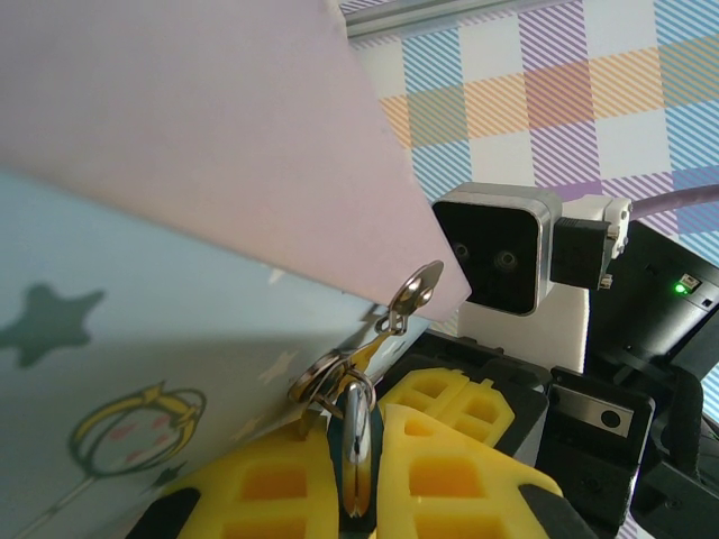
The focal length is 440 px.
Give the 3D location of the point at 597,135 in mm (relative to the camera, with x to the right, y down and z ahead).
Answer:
(349, -194, 624)

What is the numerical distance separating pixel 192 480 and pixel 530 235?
123 mm

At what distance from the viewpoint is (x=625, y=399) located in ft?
0.504

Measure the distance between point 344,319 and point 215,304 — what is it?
2.8cm

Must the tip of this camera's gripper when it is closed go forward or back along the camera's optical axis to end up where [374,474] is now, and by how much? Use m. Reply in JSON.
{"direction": "back", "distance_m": 0.020}

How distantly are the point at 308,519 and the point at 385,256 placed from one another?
0.038m

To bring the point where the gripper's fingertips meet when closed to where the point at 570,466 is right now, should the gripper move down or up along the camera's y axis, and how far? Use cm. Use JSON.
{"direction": "down", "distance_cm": 3.5}

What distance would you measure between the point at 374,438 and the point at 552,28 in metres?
0.743

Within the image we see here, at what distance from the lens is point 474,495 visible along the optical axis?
6.7 cm

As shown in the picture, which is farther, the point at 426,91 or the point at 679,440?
the point at 426,91

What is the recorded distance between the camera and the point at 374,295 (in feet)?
0.239

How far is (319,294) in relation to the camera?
6.1cm

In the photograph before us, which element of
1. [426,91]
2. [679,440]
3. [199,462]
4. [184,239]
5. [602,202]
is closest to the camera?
[184,239]

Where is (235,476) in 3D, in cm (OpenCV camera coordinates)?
(-1.8, 3.1, 6.6)

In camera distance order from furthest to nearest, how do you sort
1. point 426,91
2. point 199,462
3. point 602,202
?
point 426,91 > point 602,202 > point 199,462

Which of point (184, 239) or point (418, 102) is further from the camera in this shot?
point (418, 102)

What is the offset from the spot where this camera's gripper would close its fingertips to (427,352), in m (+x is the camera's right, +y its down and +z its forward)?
(0.029, -0.002, 0.086)

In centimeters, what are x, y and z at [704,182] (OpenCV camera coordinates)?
(47.4, -11.9, 58.7)

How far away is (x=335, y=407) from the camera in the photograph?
3.03 inches

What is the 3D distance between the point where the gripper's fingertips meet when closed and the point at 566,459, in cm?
10.6

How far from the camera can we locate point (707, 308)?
19.5 centimetres

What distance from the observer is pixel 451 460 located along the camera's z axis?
70mm

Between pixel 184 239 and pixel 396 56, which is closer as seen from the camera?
pixel 184 239

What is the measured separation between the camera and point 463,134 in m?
0.673

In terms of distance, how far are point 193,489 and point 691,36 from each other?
80.0 centimetres

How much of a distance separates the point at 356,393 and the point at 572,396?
12.0 centimetres

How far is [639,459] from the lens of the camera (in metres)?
0.150
